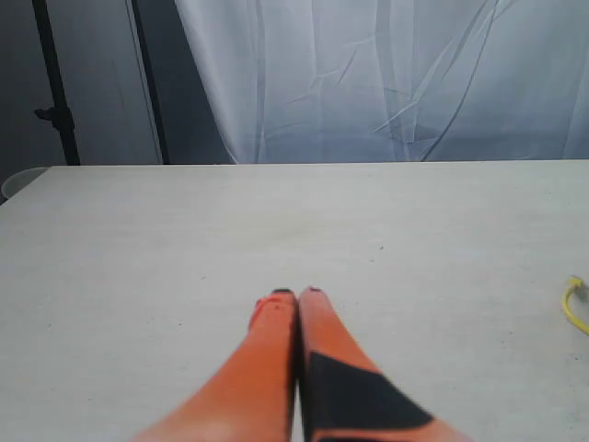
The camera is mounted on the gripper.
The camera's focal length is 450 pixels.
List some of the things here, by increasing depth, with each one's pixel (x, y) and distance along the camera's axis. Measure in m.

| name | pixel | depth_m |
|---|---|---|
| yellow curved object | [575, 284] | 0.422 |
| white plastic curtain | [283, 80] | 0.717 |
| black metal pole | [60, 115] | 0.723 |
| grey round container | [16, 182] | 0.861 |
| black metal pole | [148, 70] | 0.960 |

